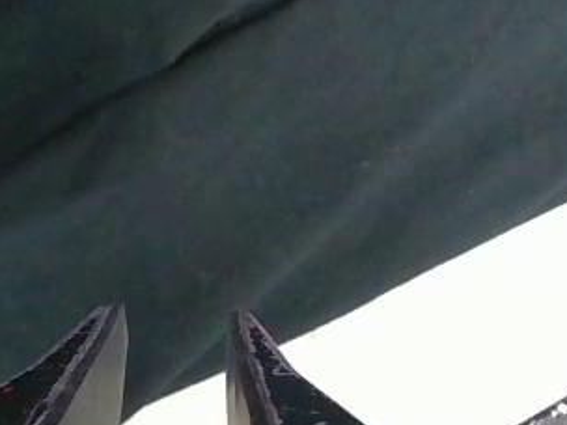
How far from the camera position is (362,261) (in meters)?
0.26

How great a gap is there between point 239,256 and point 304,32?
0.232ft

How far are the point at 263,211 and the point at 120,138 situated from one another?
56mm

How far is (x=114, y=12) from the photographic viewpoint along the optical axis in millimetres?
168

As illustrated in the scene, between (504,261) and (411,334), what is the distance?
4.9cm

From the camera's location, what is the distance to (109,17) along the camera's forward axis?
0.553 ft

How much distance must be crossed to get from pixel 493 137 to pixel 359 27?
0.07 m

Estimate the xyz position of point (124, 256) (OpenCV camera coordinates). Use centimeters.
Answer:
(-4.5, 1.2, 20.4)

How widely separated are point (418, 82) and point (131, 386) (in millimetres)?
130

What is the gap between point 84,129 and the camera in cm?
17.8

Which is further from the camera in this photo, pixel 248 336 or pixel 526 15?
pixel 526 15

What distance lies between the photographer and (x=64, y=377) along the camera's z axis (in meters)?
0.10

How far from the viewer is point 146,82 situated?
0.18 m

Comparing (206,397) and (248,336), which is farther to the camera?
(206,397)

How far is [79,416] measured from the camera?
94mm

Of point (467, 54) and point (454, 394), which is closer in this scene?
point (467, 54)

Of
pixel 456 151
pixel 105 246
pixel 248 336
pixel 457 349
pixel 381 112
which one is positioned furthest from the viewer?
pixel 457 349

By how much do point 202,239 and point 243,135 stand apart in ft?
0.11

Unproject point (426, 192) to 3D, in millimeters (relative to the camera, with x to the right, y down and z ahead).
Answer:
(48, -6, 256)

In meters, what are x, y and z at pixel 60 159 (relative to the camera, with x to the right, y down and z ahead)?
(-0.056, -0.013, 0.178)

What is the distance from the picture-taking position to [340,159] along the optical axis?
0.23 metres

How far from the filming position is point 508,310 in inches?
13.07

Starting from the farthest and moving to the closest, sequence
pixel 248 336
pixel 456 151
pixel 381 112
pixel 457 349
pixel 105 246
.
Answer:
pixel 457 349
pixel 456 151
pixel 381 112
pixel 105 246
pixel 248 336
